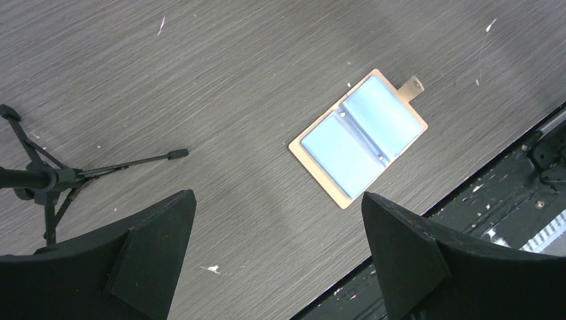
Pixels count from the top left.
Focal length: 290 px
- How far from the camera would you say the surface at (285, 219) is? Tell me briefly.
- About 13 in from the camera.
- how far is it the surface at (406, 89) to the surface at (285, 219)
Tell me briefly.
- Straight line: 9 in.
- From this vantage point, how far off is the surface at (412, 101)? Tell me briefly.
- Looks like 15 in.
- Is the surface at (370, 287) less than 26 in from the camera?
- yes
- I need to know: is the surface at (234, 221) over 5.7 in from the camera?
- yes
